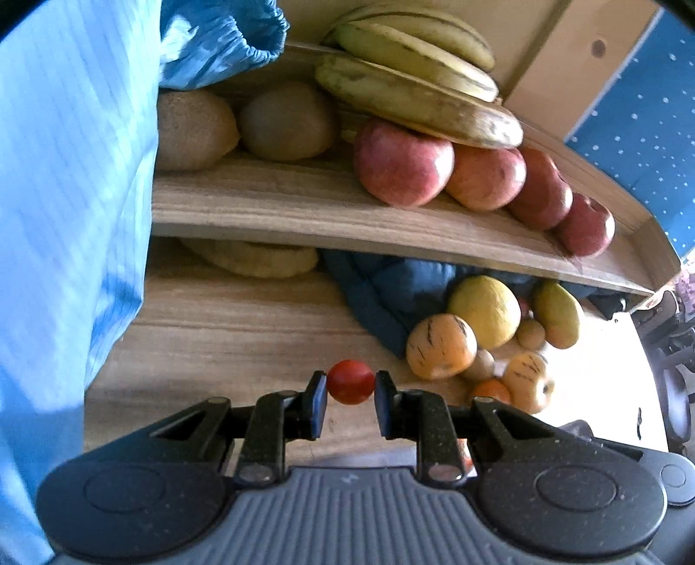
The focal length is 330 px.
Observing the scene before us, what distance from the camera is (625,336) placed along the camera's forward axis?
359 millimetres

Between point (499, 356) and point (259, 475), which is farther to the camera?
point (499, 356)

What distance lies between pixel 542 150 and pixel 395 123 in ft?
0.614

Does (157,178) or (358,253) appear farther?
(358,253)

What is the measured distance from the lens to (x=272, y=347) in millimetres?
212

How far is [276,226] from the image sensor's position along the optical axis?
18.2 centimetres

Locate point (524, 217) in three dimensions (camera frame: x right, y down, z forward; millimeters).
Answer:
(156, -75, 251)

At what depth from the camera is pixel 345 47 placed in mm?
163

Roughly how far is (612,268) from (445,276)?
0.877 feet

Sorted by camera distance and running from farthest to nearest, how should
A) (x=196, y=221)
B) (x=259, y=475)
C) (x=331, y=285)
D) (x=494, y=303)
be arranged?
(x=331, y=285) → (x=494, y=303) → (x=196, y=221) → (x=259, y=475)

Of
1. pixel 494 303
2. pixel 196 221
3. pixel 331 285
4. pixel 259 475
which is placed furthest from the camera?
pixel 331 285

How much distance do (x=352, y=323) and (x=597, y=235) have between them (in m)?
0.242

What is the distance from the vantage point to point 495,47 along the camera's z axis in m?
0.187

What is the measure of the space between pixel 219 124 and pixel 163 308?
0.131 metres

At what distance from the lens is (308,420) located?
0.096m

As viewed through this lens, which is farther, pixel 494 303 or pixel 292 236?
pixel 494 303

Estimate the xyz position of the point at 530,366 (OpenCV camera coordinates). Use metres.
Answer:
(0.131, 0.047, 0.205)

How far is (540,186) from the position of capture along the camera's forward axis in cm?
22.6

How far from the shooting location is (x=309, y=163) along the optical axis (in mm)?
213

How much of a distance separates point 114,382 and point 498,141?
293 mm

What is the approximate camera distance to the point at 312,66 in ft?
0.596

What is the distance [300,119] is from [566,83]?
0.817 ft

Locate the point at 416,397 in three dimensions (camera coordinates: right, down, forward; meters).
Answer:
(0.023, 0.032, 0.104)
